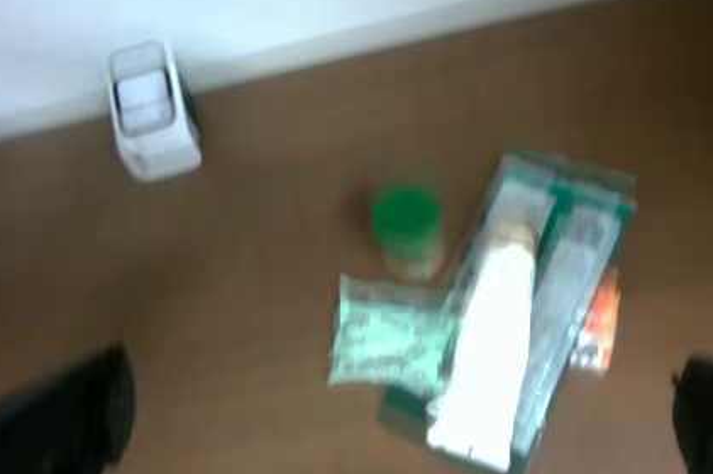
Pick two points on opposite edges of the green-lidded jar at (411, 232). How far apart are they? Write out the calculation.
Physical size ≈ 6.4 cm
Edge pixels: (374, 235), (441, 230)
Apparent size = √((441 − 374)² + (235 − 230)²) = 67 px
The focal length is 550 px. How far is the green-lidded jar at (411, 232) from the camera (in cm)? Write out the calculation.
Depth = focal length × physical size / apparent size = 550 × 6.4 / 67 = 52.5 cm
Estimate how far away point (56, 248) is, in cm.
65.7
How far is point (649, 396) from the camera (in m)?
0.481
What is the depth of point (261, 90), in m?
0.751
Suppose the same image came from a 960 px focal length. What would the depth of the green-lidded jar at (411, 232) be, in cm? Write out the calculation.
Depth = focal length × physical size / apparent size = 960 × 6.4 / 67 = 91.7 cm
